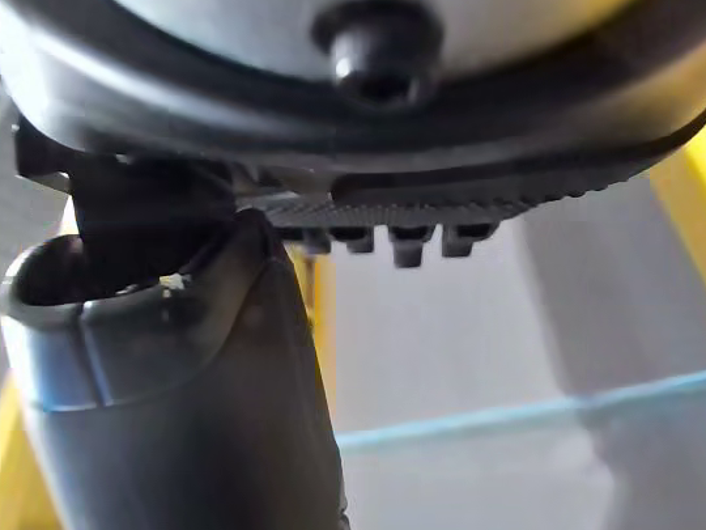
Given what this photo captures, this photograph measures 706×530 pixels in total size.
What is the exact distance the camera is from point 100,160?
0.064 m

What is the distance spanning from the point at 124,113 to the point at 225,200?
0.019m

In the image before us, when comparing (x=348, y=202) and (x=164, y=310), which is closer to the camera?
(x=164, y=310)

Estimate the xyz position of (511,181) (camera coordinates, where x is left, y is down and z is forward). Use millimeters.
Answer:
(-26, -13, 65)

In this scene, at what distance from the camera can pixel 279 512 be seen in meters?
0.064

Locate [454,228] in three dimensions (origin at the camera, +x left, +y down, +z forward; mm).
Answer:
(-24, -9, 96)

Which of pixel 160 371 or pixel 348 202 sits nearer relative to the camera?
pixel 160 371

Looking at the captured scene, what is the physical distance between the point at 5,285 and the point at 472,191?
7.6cm

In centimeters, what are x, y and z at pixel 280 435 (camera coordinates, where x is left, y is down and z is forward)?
(1.2, 2.9, 6.6)

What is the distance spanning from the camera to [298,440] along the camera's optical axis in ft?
0.229

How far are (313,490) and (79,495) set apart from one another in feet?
0.127

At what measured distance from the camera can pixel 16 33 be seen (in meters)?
0.050

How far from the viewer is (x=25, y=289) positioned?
0.060 metres

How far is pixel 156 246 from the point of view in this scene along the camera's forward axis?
2.60 inches

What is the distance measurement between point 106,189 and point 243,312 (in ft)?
0.099

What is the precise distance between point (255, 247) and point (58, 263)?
3.4 centimetres

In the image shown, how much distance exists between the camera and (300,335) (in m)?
0.075

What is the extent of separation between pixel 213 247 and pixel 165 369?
20mm

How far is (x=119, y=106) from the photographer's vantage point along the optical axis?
54 mm

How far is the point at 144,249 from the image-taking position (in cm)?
6.6
